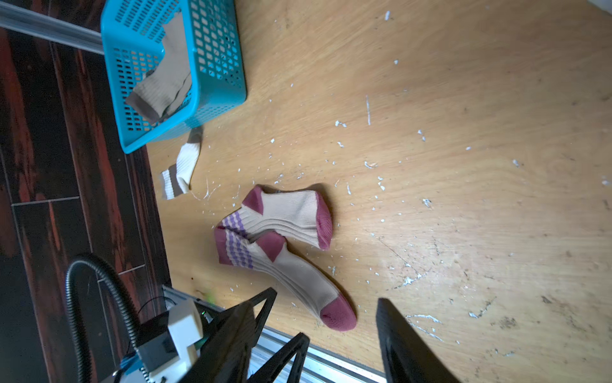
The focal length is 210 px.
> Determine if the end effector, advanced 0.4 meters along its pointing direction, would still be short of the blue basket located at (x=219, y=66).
No.
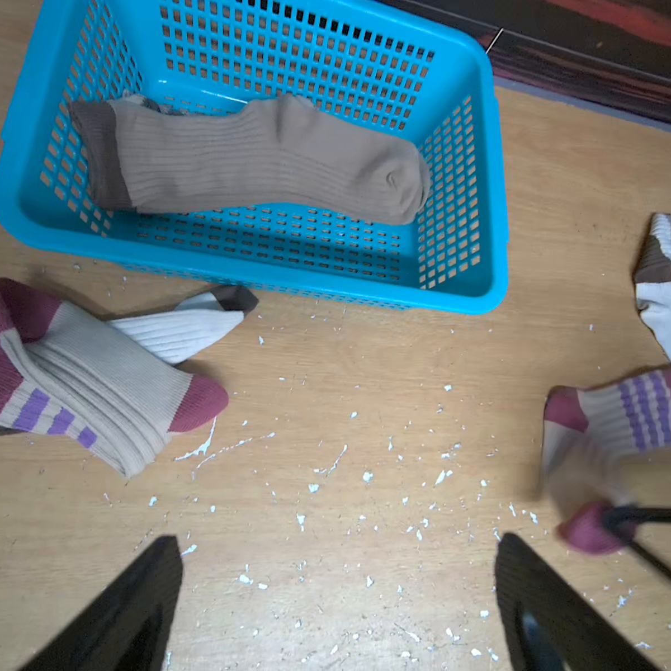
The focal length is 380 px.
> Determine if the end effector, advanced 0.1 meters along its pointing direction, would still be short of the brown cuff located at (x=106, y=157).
Yes.
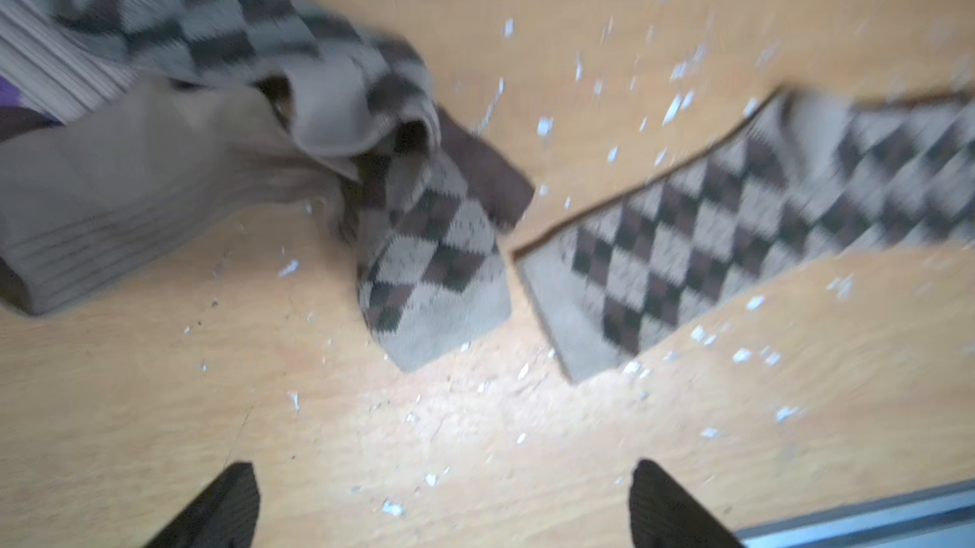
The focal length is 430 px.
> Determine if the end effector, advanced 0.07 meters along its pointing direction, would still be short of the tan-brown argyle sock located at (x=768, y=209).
Yes.
